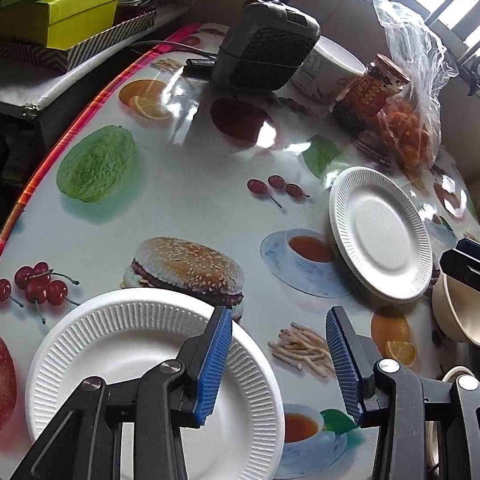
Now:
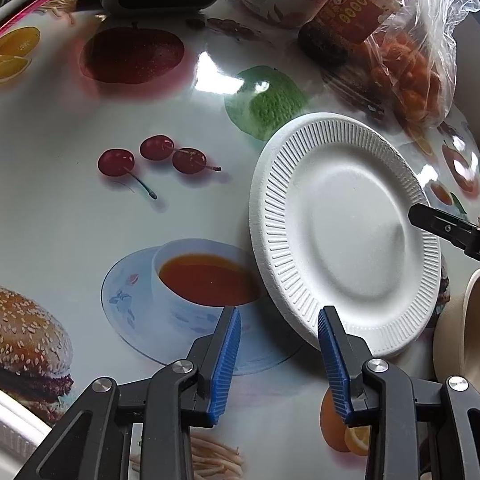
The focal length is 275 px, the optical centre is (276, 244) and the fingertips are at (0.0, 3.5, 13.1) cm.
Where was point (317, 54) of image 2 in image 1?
[346, 123]
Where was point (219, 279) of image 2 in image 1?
[317, 249]
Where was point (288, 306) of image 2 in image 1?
[353, 263]
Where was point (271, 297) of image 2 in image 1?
[345, 261]
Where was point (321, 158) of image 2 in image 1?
[359, 192]
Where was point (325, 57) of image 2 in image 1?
[351, 125]
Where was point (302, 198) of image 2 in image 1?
[351, 212]
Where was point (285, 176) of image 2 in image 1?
[343, 202]
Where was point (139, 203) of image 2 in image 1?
[273, 209]
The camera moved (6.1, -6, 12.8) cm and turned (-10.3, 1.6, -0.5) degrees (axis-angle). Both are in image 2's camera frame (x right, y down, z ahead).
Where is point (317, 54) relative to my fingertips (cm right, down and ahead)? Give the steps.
In image 1: (346, 123)
Lens distortion: too large to triangulate
Depth by eye: about 23.9 cm
Right of the camera: about 4.4 cm
Down from the camera: about -20.2 cm
From the fingertips = (right, down, depth) - fingertips = (4.4, -20.2, 23.9) - (0.0, 3.5, 13.1) = (4.4, -23.7, 10.8) cm
Between the fingers? no
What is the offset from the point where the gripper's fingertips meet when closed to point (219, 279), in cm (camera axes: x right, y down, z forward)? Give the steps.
In image 1: (317, 249)
Lens distortion: small
With the camera's turn undone = (317, 249) rotated by (10.3, -1.6, 0.5) degrees = (310, 200)
Parallax in x = 310 - 219 = 91 px
Pixels from centre = 310 - 276 = 34 px
Depth = (focal length * move right - pixels from centre * move ahead) / parallax = (275 * 6.1 - 34 * 12.8) / 91 = (1677.5 - 435.2) / 91 = 1242.3 / 91 = 13.7 cm
Right of the camera = (x - centre x) * depth / focal length = (219 - 276) * 13.7 / 275 = -2.8 cm
Down from the camera = (y - centre y) * depth / focal length = (279 - 244) * 13.7 / 275 = 1.7 cm
From the fingertips = (right, down, depth) - fingertips = (-2.8, 1.7, 13.7) - (0.0, 3.5, 13.1) = (-2.8, -1.8, 0.6) cm
Between the fingers? maybe
